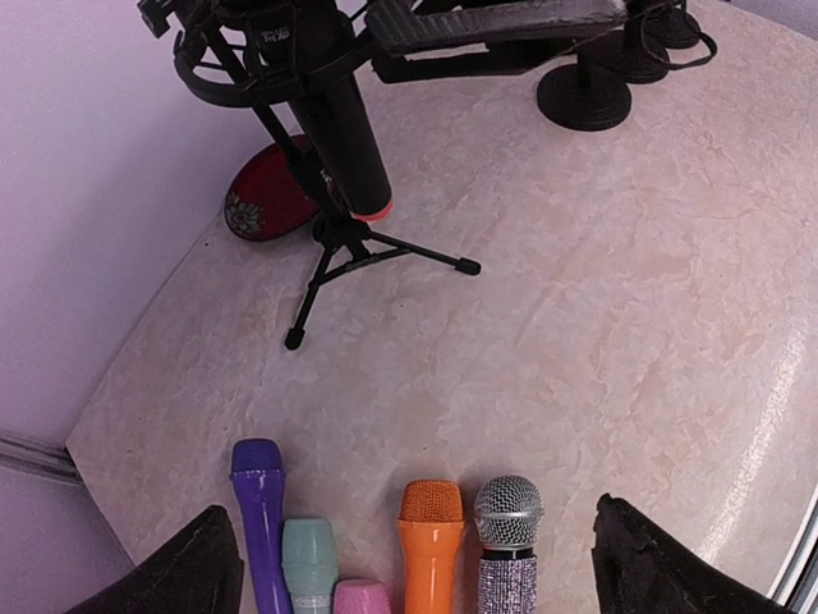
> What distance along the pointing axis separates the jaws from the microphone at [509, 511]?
Roughly 4.8 inches.
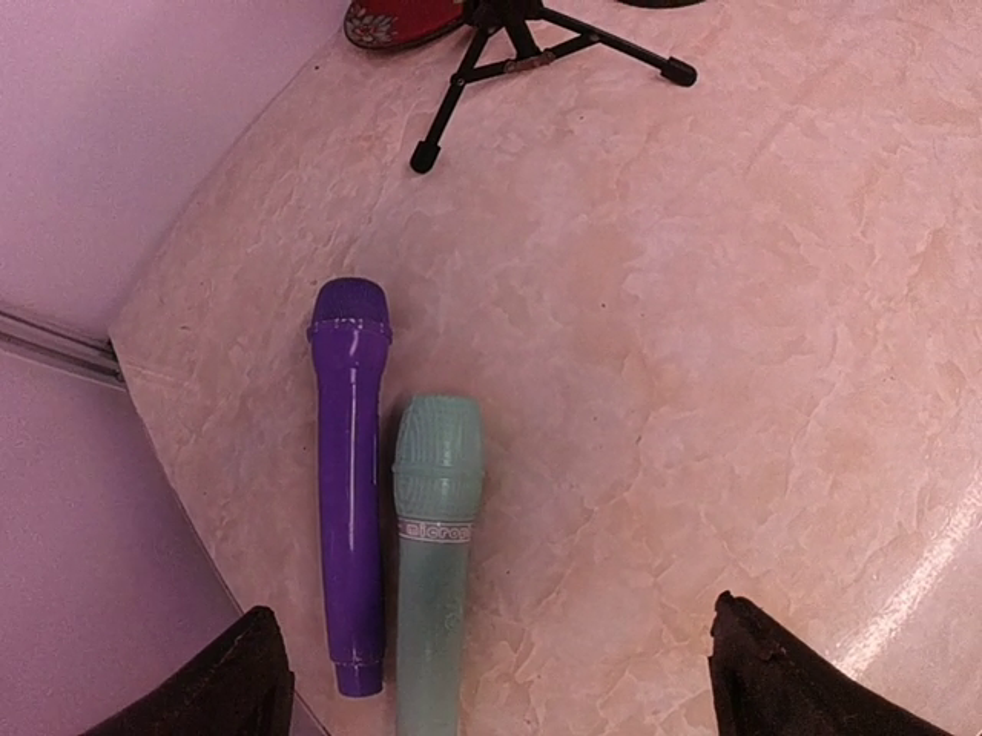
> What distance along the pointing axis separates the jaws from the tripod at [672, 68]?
Roughly 10.8 inches.
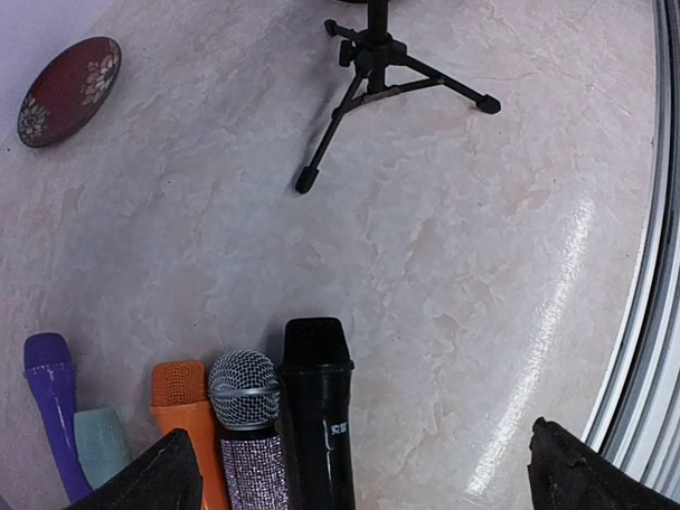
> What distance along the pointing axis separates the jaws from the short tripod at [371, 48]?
Roughly 9.5 inches.
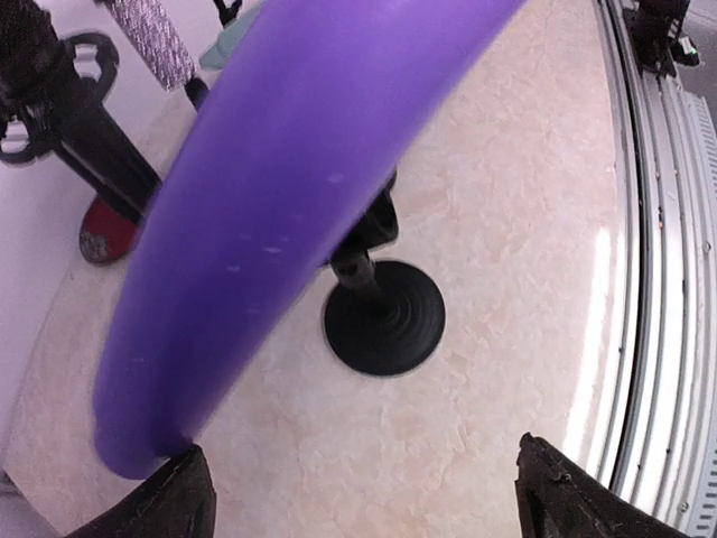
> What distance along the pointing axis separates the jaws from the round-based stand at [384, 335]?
Roughly 9.0 inches.
